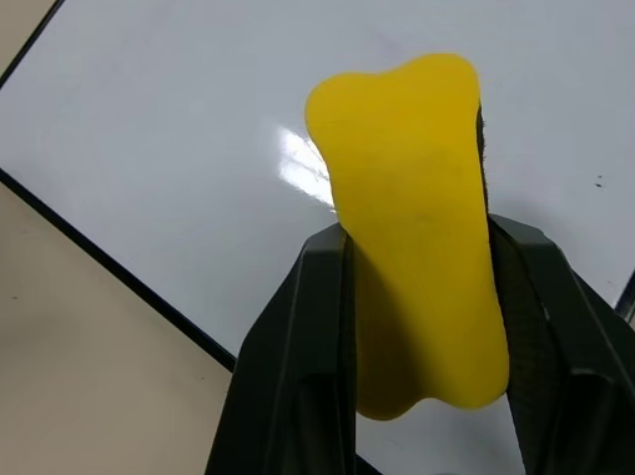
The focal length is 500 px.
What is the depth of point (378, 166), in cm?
8.7
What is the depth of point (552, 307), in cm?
6.7
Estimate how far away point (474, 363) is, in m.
0.082
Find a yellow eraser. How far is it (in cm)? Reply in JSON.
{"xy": [394, 131], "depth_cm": 8.8}
